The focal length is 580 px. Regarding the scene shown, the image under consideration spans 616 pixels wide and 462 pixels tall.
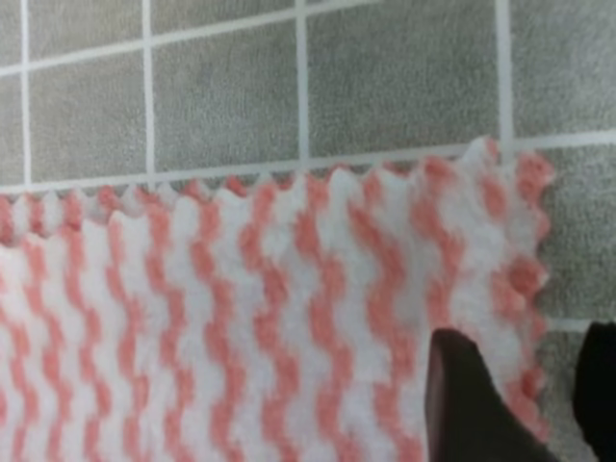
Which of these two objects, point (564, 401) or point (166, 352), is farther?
point (166, 352)

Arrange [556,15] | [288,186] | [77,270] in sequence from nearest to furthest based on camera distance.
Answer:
[556,15]
[288,186]
[77,270]

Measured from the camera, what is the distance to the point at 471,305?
0.427 ft

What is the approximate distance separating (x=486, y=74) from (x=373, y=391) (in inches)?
3.03

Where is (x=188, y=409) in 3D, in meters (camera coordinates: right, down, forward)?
(-0.030, 0.044, 0.161)

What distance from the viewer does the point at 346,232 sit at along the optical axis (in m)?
0.14

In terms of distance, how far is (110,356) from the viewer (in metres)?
0.17

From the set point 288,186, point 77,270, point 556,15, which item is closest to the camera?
point 556,15

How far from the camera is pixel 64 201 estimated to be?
180 millimetres

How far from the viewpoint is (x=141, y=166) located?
0.17 metres

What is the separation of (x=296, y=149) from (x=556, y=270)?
6.7cm

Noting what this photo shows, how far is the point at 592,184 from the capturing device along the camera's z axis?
0.12 meters

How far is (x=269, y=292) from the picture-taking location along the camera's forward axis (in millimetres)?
152

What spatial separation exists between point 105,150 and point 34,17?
0.05 meters

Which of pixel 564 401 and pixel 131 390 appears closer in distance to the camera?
pixel 564 401

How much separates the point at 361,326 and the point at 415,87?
58 mm

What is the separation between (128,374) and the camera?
0.555ft

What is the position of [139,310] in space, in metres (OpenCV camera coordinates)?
(-0.045, 0.018, 0.168)

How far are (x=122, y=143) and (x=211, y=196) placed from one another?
35 millimetres

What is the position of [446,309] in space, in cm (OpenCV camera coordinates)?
(3.4, 1.4, 13.3)

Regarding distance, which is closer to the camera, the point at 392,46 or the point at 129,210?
the point at 392,46

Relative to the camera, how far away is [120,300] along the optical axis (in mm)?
171

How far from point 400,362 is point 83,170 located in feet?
0.36
